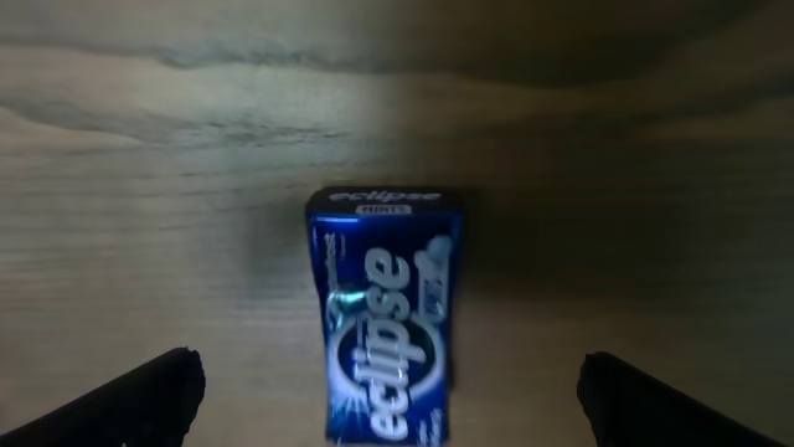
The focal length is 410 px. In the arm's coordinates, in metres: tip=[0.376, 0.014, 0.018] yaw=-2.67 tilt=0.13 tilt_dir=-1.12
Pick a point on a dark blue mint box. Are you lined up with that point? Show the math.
Dark blue mint box: pixel (385, 230)
Where the gripper would land: (396, 333)
Error right in the image ≈ -0.003 m
Error up in the image ≈ 0.030 m
Image right, in the arm's axes = (cos(yaw), sin(yaw)) = (cos(-2.67), sin(-2.67)) = (-0.891, -0.454)
Image up, in the arm's axes = (-sin(yaw), cos(yaw)) = (0.454, -0.891)
Move = error right × image right + error up × image up = -0.003 × (-0.891, -0.454) + 0.030 × (0.454, -0.891) = (0.016, -0.025) m
Goal = tip + move = (0.376, 0.014) + (0.016, -0.025) = (0.392, -0.011) m
Distance to move = √(0.016² + (-0.025)²) = 0.030 m
Lined up (within 0.02 m)? 0.030 ≥ 0.02, so no
